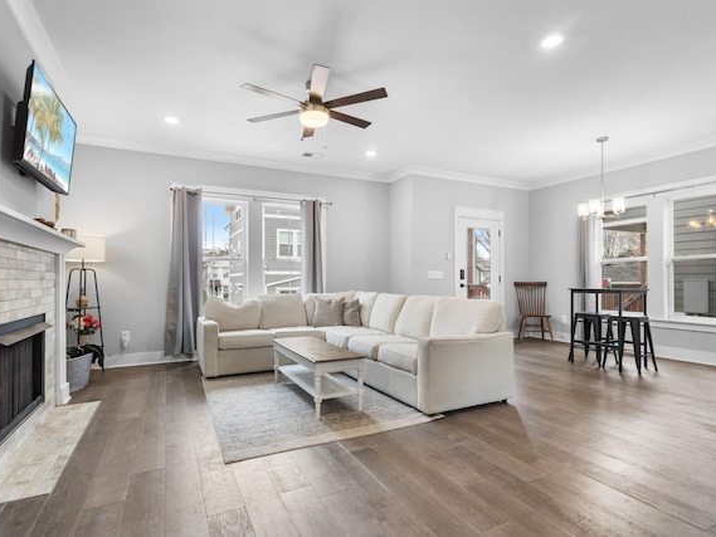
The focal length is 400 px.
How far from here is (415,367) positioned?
3182mm

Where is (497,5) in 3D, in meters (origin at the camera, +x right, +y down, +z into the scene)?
(0.86, -1.63, 2.49)

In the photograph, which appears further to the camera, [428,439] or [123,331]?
[123,331]

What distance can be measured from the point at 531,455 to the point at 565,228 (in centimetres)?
520

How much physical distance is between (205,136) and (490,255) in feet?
16.0

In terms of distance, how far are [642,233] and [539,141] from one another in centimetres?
228

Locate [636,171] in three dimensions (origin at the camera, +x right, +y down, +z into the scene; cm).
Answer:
(393, -137, 573)

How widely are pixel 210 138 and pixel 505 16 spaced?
346cm

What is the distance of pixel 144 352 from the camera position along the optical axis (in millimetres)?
4818

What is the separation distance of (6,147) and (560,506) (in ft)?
11.6

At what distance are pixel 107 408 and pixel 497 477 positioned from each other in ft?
9.83

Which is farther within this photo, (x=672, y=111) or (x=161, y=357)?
(x=161, y=357)

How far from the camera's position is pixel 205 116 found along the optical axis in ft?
13.4

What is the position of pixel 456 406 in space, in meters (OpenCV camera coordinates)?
(0.77, 1.09, 3.13)

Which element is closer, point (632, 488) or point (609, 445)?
point (632, 488)

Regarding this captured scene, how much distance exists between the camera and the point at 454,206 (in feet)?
21.4

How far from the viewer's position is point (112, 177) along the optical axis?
4.73 m

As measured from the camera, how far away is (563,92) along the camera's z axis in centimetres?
367

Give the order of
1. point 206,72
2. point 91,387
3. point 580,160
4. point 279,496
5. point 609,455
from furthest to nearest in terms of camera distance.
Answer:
1. point 580,160
2. point 91,387
3. point 206,72
4. point 609,455
5. point 279,496

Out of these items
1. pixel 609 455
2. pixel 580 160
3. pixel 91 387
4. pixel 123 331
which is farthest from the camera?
pixel 580 160

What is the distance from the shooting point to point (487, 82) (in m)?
3.47

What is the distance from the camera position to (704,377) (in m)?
4.31

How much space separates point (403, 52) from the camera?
298 centimetres
